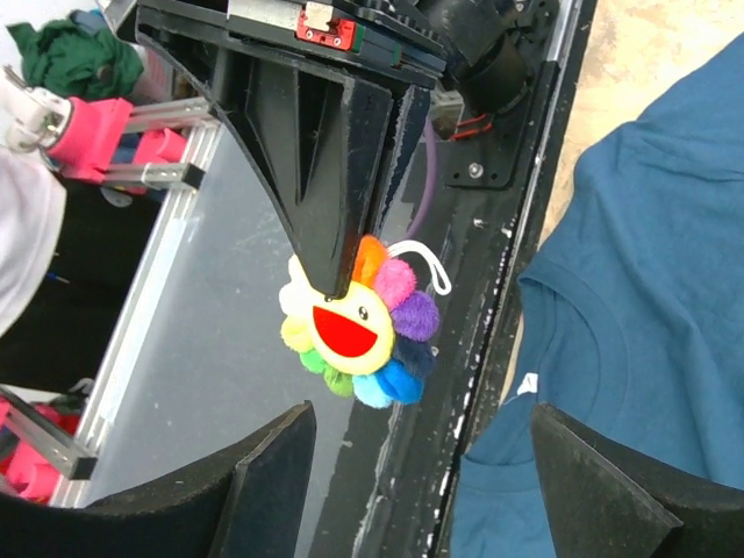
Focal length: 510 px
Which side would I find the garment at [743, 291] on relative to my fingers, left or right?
right

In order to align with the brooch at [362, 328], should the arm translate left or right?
left

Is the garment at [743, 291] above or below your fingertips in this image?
above

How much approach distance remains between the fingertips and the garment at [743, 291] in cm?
15.4

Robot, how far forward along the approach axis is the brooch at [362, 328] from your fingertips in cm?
4.7

